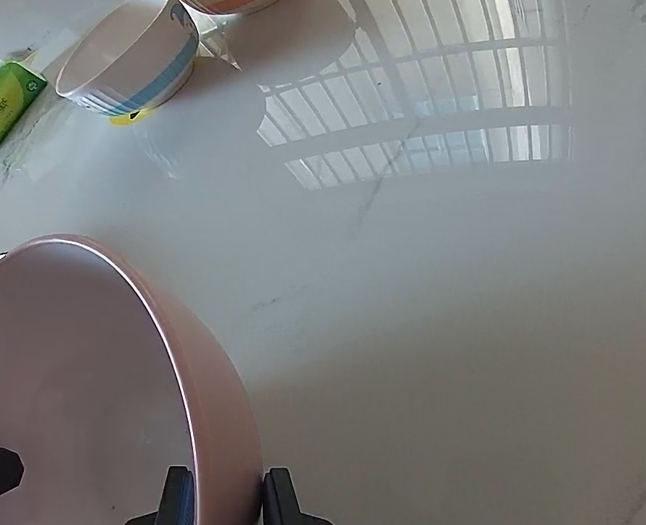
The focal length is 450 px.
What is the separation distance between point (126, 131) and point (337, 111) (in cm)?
17.8

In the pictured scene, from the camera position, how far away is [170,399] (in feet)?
0.506

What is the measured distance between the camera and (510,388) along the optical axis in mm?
139

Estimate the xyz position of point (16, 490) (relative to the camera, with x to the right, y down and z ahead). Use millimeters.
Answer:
(-130, 94, 140)

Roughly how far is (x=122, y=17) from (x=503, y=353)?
356 mm

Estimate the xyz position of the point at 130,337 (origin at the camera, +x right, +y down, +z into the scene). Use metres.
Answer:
(-0.072, 0.027, 0.155)

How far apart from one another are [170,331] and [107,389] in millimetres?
92

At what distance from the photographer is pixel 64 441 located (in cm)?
15.6

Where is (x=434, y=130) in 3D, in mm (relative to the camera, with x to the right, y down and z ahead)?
(53, -62, 198)

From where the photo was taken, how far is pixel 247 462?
10.1 cm

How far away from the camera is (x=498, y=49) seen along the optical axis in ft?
0.679

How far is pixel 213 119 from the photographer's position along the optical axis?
0.267 m

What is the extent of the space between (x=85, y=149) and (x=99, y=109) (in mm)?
69

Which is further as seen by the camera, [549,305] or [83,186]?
[83,186]

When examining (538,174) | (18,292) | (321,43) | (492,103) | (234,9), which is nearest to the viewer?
(18,292)

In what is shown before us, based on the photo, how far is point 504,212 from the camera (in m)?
0.168

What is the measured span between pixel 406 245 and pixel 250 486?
0.112 metres

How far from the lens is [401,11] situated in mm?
247

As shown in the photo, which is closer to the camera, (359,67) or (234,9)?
(359,67)

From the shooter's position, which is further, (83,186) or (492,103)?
(83,186)

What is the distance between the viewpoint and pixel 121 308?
5.88 inches

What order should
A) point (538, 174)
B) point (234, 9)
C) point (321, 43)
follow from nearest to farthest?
point (538, 174)
point (321, 43)
point (234, 9)

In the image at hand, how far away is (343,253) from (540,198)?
0.283 feet
